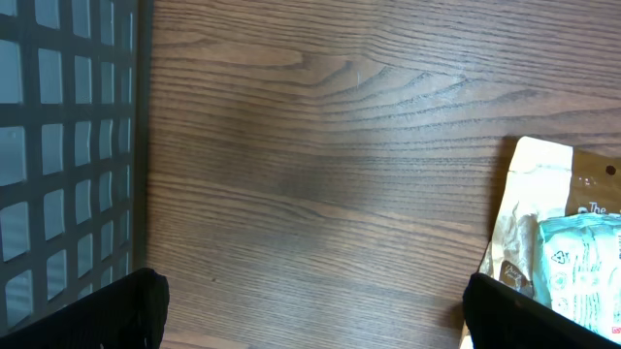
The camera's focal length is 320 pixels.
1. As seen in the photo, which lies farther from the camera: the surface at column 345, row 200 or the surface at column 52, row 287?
The surface at column 345, row 200.
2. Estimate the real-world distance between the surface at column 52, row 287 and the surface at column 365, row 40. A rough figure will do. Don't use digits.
Twenty-seven centimetres.
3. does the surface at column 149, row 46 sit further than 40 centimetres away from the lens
No.
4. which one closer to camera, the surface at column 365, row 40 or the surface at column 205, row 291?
The surface at column 365, row 40.
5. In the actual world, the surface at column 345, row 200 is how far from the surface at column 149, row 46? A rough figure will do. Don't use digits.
Twenty-one centimetres.
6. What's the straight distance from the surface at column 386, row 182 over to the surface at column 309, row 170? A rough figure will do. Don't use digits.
Seven centimetres.
